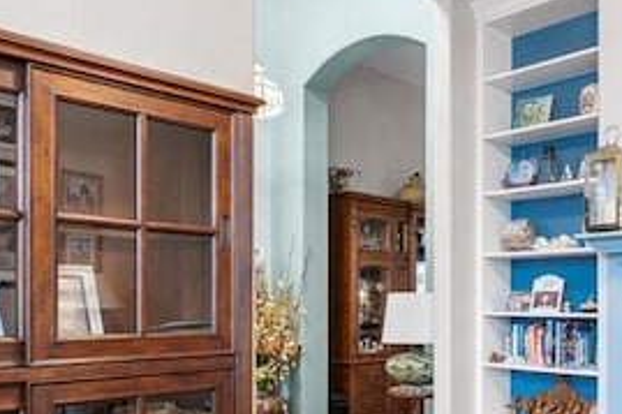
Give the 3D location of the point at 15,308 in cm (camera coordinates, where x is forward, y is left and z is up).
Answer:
(215, 87, -32)

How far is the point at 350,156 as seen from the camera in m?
7.09

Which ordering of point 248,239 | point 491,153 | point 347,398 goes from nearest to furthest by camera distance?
1. point 248,239
2. point 491,153
3. point 347,398

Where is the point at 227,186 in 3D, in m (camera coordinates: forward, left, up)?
(2.59, 0.29, 0.06)

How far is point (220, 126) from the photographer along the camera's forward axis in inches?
104

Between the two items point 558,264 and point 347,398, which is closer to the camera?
point 558,264

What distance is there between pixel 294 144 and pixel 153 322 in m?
4.06

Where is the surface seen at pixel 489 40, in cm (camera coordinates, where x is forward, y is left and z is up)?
(446, -115, 103)

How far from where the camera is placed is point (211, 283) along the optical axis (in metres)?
2.53

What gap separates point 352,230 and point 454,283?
7.78 ft

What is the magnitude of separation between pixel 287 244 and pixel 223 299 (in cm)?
373

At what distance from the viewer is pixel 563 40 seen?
4269 millimetres

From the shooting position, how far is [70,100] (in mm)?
2324

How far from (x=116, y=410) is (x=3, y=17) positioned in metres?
1.27

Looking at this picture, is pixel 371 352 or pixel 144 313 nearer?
pixel 144 313

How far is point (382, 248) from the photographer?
6710 millimetres

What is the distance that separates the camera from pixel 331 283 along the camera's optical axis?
6.44m

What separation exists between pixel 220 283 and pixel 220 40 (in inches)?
37.6

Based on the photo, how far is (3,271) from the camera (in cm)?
217

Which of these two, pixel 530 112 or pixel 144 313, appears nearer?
pixel 144 313

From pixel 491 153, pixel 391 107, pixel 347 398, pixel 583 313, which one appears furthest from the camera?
pixel 391 107

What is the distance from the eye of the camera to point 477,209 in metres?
4.31

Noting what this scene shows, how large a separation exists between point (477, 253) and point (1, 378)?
117 inches
